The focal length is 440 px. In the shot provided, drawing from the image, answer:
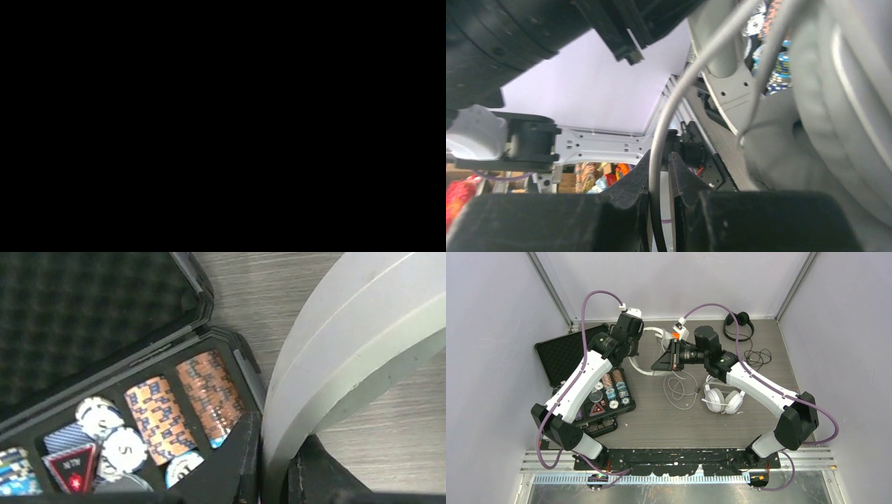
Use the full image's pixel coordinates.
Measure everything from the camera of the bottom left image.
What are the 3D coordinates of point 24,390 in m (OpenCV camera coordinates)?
(-0.178, 0.011, 0.422)

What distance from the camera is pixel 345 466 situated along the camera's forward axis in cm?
39.6

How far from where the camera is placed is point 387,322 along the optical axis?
0.078m

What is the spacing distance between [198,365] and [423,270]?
0.288 metres

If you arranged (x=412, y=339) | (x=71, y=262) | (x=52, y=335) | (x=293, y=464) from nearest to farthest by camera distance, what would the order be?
(x=412, y=339) → (x=293, y=464) → (x=71, y=262) → (x=52, y=335)

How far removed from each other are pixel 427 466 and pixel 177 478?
222 mm

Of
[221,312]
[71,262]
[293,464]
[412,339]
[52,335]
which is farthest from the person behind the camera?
[221,312]

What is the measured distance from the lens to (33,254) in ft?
1.145

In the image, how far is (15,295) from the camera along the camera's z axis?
37.0cm

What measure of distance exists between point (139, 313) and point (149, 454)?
121mm

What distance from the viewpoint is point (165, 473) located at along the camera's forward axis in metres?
0.391

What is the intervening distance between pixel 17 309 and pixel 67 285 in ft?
0.156

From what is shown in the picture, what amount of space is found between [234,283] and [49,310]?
0.161 m

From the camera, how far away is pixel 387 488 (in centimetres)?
38.7

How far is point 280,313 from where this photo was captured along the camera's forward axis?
406 mm

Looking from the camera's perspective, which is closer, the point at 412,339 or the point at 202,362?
the point at 412,339

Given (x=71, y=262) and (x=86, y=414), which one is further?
(x=86, y=414)

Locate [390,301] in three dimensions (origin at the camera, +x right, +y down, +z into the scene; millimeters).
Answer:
(32, -14, 80)

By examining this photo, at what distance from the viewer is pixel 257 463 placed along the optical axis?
0.114 metres

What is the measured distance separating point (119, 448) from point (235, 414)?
111 mm

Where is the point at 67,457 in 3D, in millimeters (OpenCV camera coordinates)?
(-137, 71, 412)

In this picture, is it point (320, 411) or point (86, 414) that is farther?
point (86, 414)

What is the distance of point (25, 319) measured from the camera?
38.3 cm
